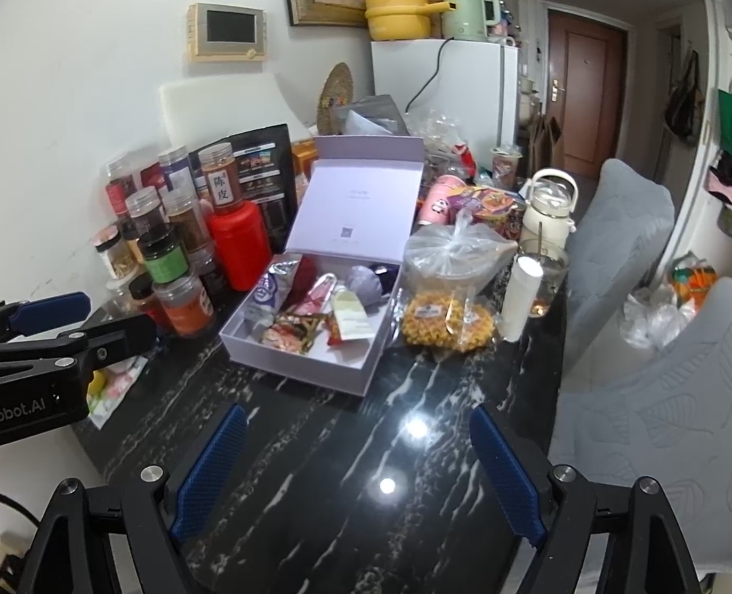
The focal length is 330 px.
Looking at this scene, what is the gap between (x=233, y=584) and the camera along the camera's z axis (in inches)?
9.03

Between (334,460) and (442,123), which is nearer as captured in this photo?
(334,460)

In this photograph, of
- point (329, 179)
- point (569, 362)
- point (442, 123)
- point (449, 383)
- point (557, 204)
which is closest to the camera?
point (449, 383)

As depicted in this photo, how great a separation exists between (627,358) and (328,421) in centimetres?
157.9

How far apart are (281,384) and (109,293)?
1.385 ft

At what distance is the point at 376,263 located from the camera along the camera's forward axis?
54.6cm

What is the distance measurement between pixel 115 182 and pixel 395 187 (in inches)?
20.39

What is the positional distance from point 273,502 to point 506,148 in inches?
36.98

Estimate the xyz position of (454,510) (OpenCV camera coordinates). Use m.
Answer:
(0.098, 0.231, 0.294)

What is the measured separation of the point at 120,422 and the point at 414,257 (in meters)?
0.54

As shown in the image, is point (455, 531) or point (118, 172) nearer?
point (455, 531)

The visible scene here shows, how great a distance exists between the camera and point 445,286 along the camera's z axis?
1.555ft

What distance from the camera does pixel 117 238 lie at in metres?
0.46

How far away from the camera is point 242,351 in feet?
1.46

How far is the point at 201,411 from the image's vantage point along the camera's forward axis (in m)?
0.41

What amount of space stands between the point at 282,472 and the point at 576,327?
0.65m

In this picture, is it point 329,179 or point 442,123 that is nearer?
point 329,179

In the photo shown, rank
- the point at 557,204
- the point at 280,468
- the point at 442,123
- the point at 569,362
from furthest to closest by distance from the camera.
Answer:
the point at 442,123 > the point at 569,362 > the point at 557,204 > the point at 280,468

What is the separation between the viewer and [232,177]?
492mm

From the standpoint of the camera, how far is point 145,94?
44.3cm

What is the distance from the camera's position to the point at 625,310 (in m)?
1.38

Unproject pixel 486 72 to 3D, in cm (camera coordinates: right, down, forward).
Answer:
(38.7, -72.3, 82.2)

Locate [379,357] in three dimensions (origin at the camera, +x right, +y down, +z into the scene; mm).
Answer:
(20, 85, 460)
